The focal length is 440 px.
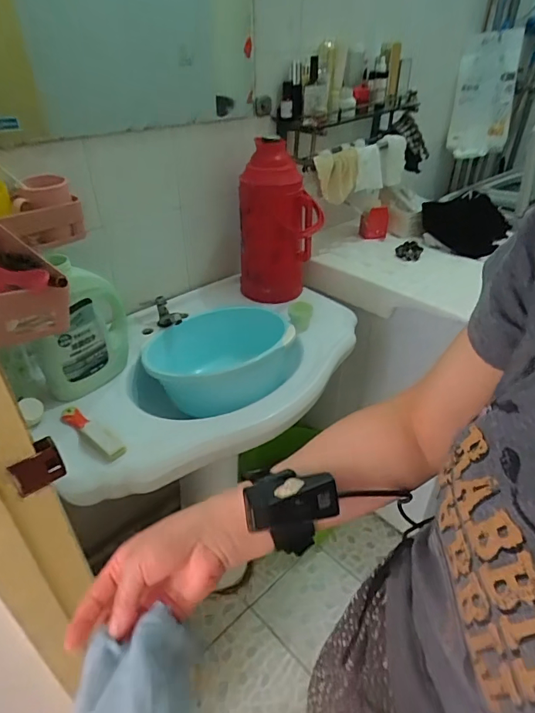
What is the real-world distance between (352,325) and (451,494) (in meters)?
0.912

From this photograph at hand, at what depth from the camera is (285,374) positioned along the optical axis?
922 millimetres

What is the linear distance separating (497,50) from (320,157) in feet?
4.001

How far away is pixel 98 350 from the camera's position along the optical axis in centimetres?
85.1

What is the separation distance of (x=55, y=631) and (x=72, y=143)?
869 millimetres

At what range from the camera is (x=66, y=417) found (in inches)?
31.70

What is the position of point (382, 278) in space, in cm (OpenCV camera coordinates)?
(32.8, -22.4, 126.9)

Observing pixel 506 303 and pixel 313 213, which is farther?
pixel 313 213

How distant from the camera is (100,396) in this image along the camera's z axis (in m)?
0.859

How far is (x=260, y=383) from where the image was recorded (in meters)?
0.897

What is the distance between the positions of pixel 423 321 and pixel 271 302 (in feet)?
1.372

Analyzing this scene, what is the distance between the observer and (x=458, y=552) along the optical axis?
0.802 ft

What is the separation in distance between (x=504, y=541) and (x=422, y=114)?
5.764 ft

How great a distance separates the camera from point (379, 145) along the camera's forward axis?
1399mm

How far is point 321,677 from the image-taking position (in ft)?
2.423

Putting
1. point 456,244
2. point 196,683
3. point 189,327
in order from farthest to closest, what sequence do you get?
point 456,244, point 196,683, point 189,327

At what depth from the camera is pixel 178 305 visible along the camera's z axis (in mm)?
1194

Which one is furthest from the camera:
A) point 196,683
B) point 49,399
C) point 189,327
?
point 196,683

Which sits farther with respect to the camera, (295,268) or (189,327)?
(295,268)

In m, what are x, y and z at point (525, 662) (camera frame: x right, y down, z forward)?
(0.112, 0.133, 0.193)

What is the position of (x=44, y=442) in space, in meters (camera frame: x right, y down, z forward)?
(-0.217, 0.084, 0.432)

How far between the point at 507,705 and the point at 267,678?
120.5cm
